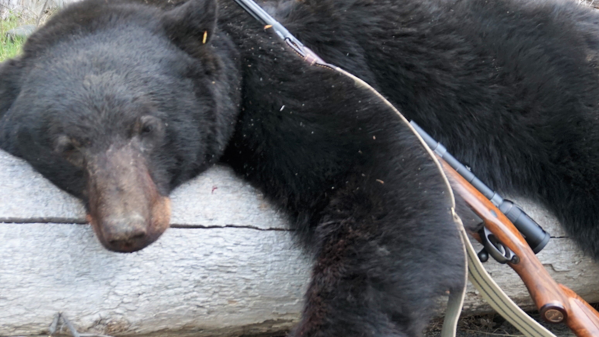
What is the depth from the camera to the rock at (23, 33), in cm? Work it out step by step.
Edge pixels: (5, 35), (36, 29)
Actual size parallel to the image plane ≈ 25.4 cm
Size in pixels = √((36 - 5)² + (35 - 29)²) = 32 px
Focal length ≈ 720 px
Distance from the camera = focal length × actual size / size in pixels = 720 × 25.4 / 32 = 571.5 cm
